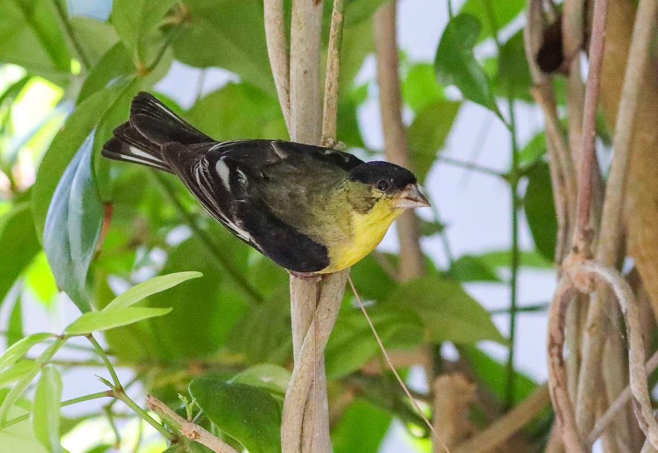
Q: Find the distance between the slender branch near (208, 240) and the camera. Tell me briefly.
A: Roughly 0.390 metres.
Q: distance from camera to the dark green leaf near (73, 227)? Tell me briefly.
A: Roughly 0.277 metres.
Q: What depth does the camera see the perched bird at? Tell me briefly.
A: Its depth is about 0.315 metres.
